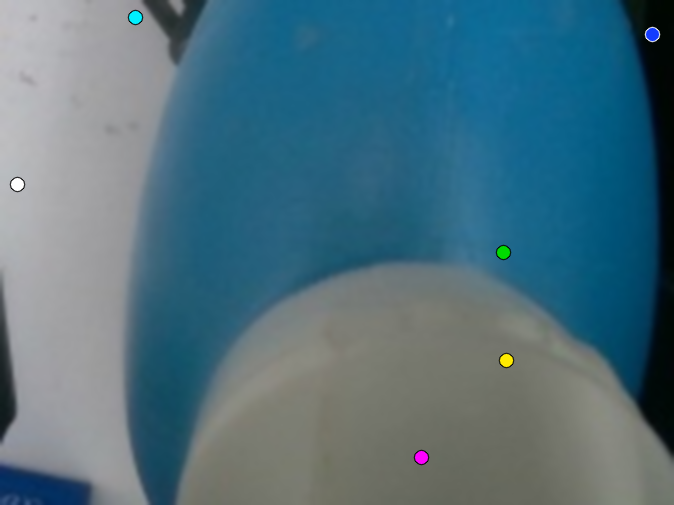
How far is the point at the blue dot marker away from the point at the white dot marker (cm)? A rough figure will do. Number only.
36

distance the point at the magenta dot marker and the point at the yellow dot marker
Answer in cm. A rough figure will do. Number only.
1

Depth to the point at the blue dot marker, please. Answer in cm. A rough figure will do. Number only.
43

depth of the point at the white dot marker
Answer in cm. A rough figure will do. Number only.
32

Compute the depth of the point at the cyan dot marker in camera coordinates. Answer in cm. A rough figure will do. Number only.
31

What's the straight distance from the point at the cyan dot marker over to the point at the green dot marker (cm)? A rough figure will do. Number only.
28

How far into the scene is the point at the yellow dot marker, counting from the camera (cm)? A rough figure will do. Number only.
5

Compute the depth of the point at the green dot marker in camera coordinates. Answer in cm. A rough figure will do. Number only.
7

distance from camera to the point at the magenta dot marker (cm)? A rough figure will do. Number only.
5

